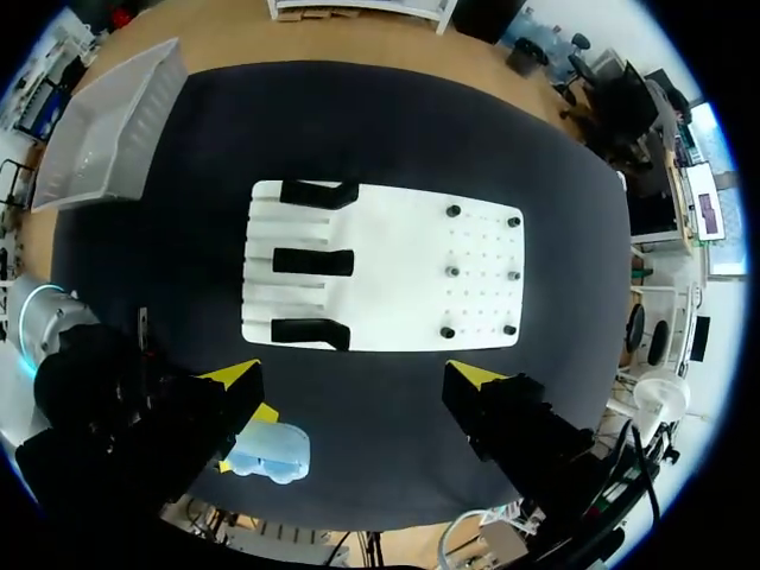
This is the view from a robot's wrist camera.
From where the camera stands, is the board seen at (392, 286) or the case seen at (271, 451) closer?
It looks like the case is nearer.

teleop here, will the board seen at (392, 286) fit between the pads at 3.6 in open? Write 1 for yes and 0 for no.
0

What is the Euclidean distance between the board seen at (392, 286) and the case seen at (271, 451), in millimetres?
It's about 174 mm.

